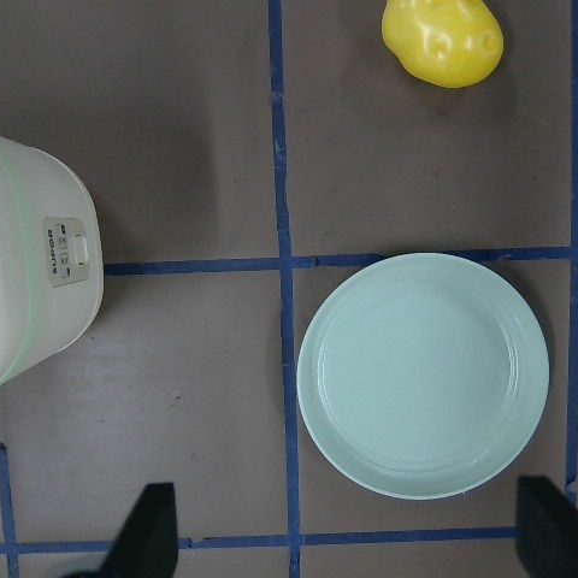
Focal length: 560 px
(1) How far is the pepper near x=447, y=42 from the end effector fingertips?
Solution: 34.7 cm
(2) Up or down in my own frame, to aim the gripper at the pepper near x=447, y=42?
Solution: up
